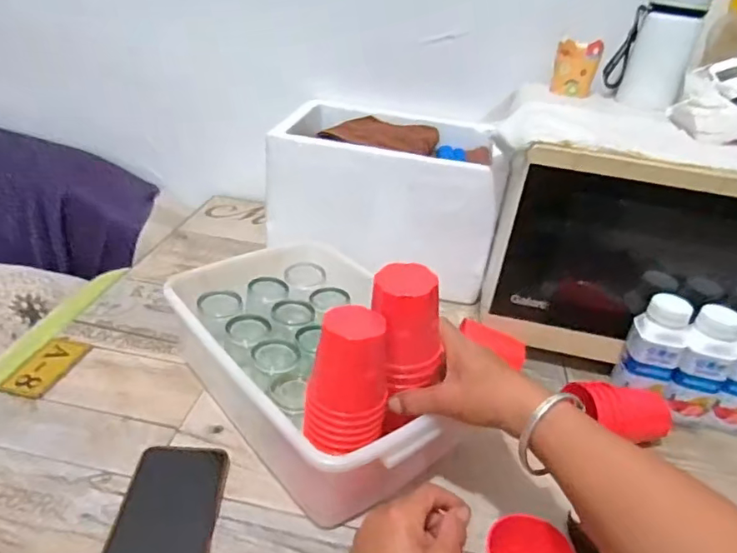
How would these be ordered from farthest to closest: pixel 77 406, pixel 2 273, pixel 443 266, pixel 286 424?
pixel 2 273 > pixel 443 266 > pixel 77 406 > pixel 286 424

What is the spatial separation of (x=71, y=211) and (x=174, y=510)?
0.69 m

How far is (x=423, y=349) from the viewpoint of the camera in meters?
0.44

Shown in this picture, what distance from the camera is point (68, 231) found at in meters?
0.95

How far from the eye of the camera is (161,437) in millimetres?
517

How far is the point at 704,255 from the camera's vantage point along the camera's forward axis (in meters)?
0.59

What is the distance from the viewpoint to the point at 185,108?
1.00 meters

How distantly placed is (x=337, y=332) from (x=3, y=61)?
2.933ft

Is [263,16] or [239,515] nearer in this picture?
[239,515]

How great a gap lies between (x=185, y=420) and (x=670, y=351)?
51.0 centimetres

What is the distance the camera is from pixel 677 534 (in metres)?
0.29

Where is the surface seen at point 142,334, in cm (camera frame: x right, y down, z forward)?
(-26.9, 6.9, 64.1)

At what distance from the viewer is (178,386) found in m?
0.58

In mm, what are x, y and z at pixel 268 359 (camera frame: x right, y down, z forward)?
(-103, 85, 555)

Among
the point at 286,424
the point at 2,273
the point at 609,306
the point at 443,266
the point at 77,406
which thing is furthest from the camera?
the point at 2,273

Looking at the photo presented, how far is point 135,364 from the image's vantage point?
1.976 feet

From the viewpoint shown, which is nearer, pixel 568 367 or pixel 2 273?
pixel 568 367

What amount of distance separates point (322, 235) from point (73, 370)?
34.2cm

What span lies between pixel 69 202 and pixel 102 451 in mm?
610

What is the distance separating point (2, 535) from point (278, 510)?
8.43 inches

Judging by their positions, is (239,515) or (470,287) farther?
(470,287)

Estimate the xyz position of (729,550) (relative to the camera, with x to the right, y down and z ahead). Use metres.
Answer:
(0.180, 0.137, 0.270)

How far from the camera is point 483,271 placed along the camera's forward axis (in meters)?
0.73
